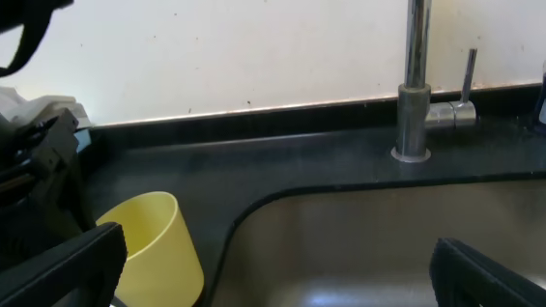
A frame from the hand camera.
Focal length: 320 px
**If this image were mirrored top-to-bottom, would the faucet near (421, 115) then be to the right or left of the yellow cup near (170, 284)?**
Right

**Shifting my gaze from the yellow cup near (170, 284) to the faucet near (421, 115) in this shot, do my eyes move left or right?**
Right

